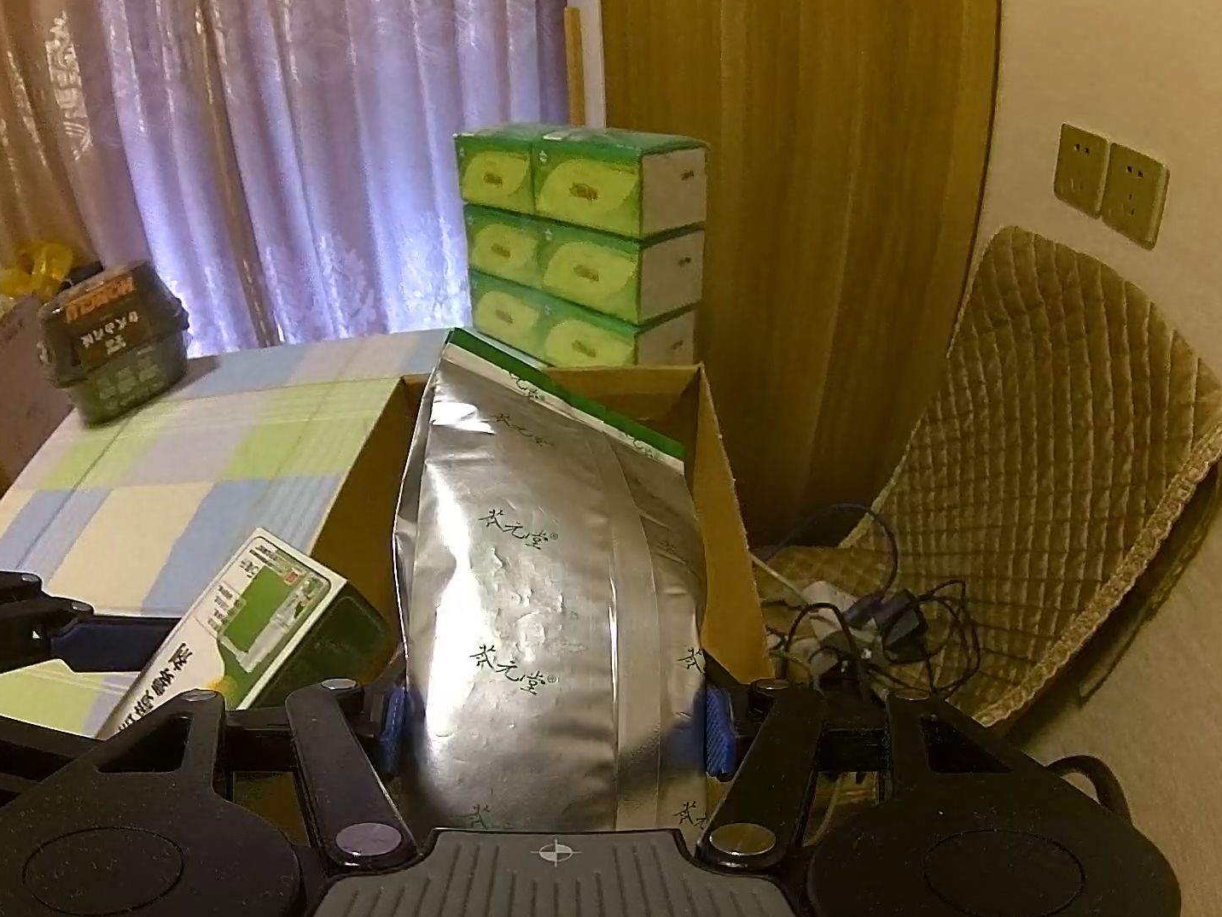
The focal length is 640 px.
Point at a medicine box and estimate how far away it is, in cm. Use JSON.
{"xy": [258, 621], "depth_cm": 17.4}
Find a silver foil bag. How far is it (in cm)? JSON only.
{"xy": [549, 595], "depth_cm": 11.3}
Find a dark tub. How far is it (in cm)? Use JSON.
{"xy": [113, 342], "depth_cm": 62.8}
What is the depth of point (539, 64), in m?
1.20
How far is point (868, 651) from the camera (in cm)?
68.1
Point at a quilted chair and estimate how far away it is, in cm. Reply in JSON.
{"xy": [1069, 466], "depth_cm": 47.6}
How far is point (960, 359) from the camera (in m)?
0.66
